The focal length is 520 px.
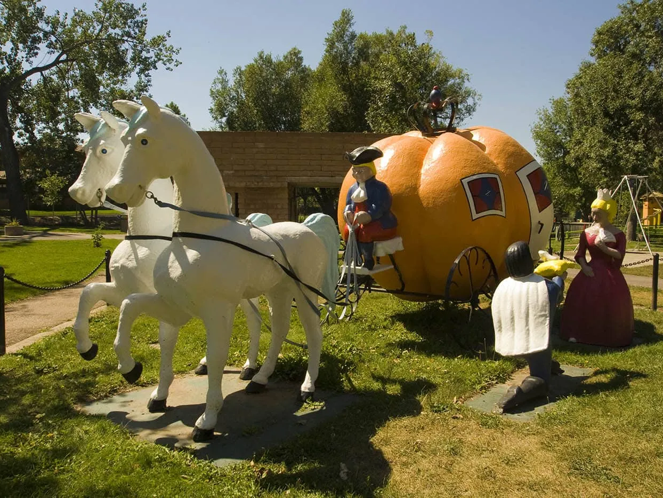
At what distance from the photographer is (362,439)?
4019 mm

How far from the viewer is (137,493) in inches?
129

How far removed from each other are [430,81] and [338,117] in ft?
20.0

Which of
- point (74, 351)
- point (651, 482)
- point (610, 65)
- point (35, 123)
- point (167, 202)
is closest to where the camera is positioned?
point (651, 482)

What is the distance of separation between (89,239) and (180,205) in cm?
2192

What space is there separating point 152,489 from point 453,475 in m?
1.96

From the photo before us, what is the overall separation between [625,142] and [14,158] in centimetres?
3336

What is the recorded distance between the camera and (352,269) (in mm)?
6207

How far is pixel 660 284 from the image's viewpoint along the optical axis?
12400mm

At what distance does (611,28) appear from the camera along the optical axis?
2607 centimetres

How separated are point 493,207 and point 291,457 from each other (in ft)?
13.4

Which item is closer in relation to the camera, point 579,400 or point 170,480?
point 170,480

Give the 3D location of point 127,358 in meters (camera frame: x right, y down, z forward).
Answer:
(-1.64, 0.88, 4.22)

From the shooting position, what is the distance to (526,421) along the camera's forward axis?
14.2ft

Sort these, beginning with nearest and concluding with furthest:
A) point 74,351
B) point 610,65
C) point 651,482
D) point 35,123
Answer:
point 651,482
point 74,351
point 610,65
point 35,123

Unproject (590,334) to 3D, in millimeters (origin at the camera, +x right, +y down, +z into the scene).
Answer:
(3323, 1092, 6575)

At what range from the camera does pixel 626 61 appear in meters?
23.7

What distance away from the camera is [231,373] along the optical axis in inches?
227

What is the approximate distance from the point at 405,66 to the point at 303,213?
79.5ft

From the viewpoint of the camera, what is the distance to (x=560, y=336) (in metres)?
6.87

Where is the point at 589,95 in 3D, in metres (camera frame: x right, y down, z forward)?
(12.00, -7.11, 23.85)

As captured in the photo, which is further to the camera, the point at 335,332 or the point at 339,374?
the point at 335,332

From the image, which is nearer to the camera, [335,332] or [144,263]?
[144,263]
